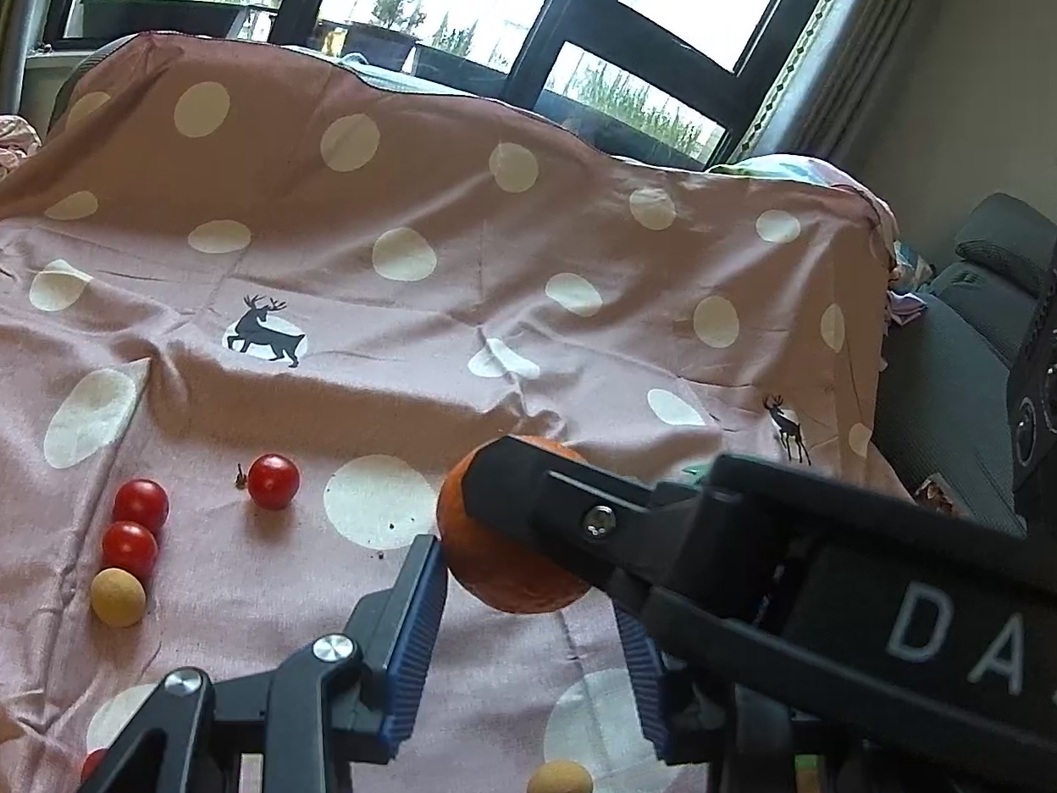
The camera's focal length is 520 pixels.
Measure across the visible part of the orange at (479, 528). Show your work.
Real size: about 3.6 cm
Opposite edges: (443, 483), (546, 612)
Size in pixels = sqrt((546 - 443)^2 + (612 - 483)^2) = 165 px
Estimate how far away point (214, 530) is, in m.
0.221
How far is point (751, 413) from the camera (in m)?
0.594
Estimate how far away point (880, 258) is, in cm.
63.9
